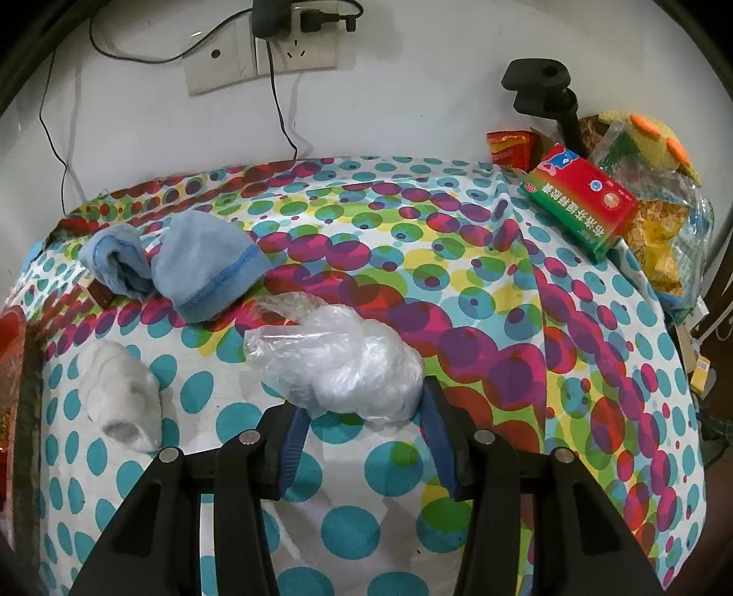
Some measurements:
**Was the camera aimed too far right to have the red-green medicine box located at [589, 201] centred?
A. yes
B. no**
B

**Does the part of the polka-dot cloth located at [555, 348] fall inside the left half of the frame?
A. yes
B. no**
B

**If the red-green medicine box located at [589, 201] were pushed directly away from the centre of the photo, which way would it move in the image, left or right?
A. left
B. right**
B

